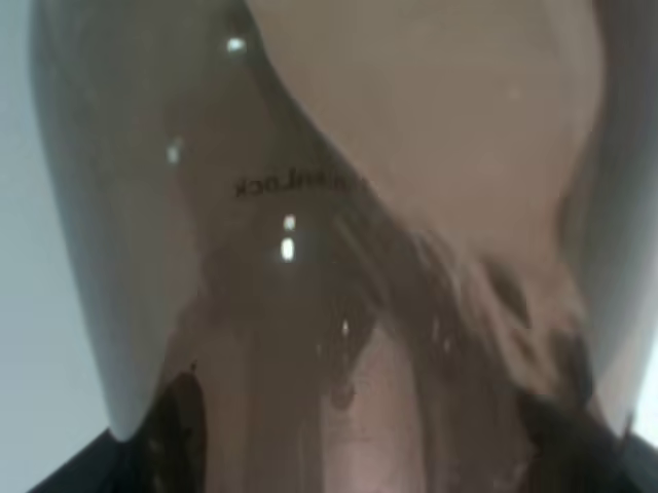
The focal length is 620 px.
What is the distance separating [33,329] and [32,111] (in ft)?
0.32

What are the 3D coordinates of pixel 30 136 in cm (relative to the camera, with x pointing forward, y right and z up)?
(27.8, -13.1, 4.7)

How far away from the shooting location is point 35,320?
282 millimetres

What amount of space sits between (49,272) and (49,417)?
0.07 meters

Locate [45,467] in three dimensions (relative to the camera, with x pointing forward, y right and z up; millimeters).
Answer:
(289, -129, -103)

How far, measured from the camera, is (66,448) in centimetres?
28.9

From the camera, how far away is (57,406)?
28.8cm

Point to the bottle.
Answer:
[339, 309]

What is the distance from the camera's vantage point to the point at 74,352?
0.946 ft

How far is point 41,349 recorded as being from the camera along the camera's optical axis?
0.931 ft

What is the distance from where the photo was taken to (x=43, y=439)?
11.32 inches

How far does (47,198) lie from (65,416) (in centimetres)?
10.0

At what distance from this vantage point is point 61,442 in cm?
28.9

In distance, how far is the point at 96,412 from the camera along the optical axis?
0.963 ft
